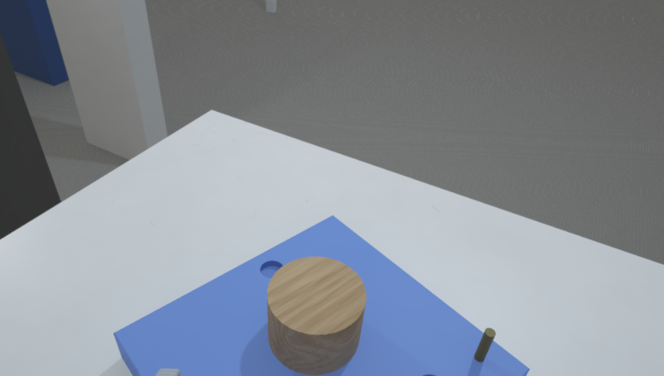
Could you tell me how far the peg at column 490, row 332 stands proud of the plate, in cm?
1.9 cm.

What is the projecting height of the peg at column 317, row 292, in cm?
2.9 cm.

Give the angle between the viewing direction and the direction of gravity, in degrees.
53 degrees.

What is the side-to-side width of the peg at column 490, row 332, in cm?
0.5 cm.

